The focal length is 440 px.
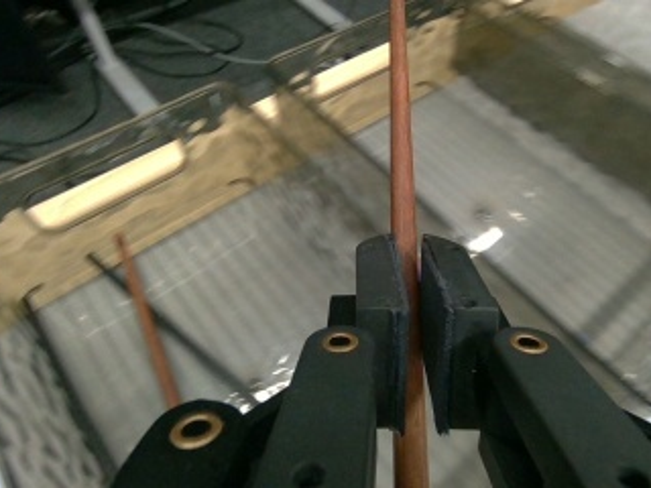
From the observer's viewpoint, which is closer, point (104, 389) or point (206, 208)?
point (104, 389)

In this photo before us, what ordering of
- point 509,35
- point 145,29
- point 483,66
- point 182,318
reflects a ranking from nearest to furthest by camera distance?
point 182,318 → point 509,35 → point 483,66 → point 145,29

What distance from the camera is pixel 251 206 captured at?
29.5 cm

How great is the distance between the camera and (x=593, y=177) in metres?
0.289

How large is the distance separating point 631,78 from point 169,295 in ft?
1.009

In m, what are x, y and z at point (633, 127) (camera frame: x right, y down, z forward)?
(0.185, -0.070, 0.247)

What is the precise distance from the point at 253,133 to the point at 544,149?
207mm

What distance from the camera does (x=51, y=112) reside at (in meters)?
1.378

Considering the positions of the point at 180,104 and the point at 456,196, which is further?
the point at 456,196

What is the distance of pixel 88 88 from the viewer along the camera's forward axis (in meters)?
1.434

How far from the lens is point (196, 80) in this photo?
4.763 feet

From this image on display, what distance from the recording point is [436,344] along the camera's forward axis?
7.9 centimetres

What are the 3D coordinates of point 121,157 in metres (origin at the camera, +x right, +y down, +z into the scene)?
(-0.107, -0.046, 0.245)

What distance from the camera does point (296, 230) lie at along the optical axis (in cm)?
28.4

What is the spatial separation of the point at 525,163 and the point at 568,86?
0.201 feet

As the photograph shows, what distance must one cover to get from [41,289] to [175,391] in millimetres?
104

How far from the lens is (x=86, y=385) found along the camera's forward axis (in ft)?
0.770
